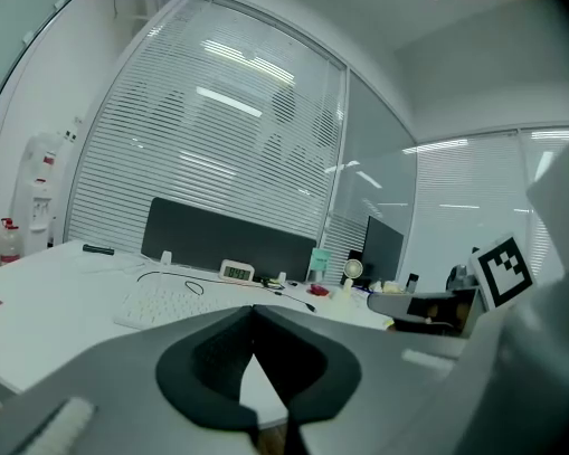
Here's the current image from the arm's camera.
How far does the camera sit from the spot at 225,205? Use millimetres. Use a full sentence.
Looking through the camera, the spot at 225,205 is about 705 millimetres away.
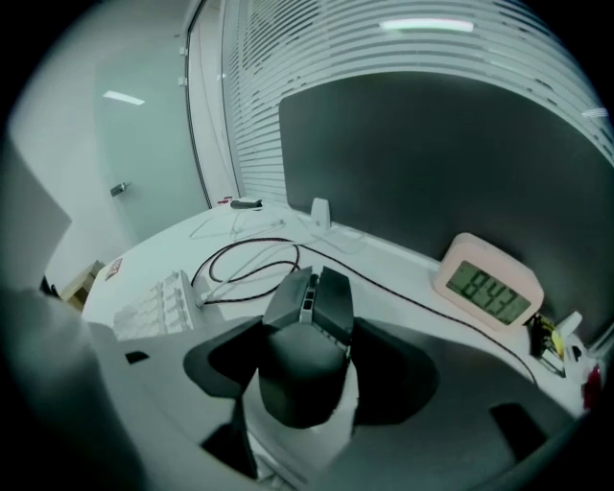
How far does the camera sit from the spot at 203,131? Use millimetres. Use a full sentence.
Looking through the camera, the spot at 203,131 is about 1001 millimetres away.
